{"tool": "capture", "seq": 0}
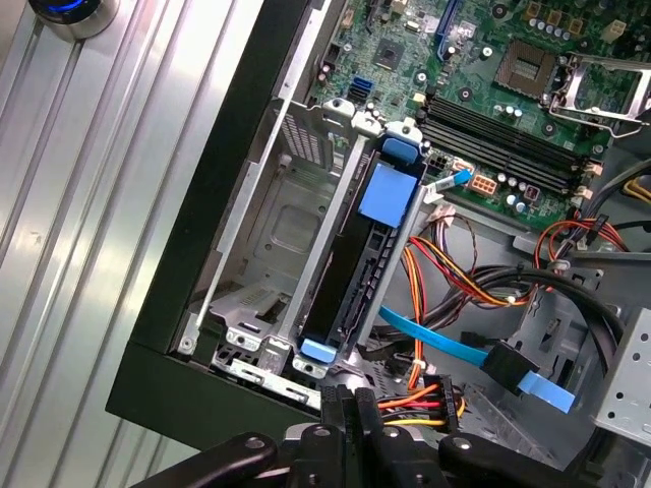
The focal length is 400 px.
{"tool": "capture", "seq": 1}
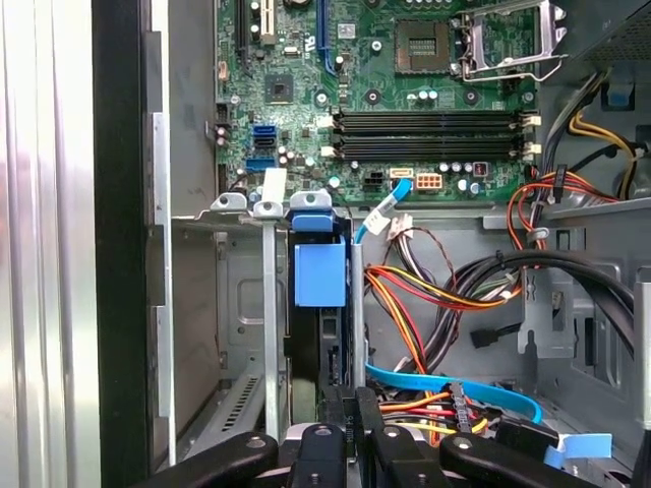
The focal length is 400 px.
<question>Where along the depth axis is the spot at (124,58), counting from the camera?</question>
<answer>It's roughly 15.2 cm from the lens.</answer>
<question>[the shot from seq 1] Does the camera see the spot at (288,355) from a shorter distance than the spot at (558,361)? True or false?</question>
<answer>True</answer>
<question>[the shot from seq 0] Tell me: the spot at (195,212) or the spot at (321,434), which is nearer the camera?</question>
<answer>I'd say the spot at (321,434).</answer>
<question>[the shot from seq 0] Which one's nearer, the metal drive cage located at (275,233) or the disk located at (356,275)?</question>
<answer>The disk.</answer>
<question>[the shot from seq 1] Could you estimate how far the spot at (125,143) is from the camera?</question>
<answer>The depth is 15.2 cm.</answer>
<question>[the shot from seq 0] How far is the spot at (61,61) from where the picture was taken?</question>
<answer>Approximately 35.6 cm.</answer>
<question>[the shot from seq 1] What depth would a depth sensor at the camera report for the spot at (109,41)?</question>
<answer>I'd say 15.2 cm.</answer>
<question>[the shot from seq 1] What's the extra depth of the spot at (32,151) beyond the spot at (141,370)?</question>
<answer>by 17.3 cm</answer>
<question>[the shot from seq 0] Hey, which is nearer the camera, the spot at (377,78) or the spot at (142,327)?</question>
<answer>The spot at (142,327) is the nearer one.</answer>
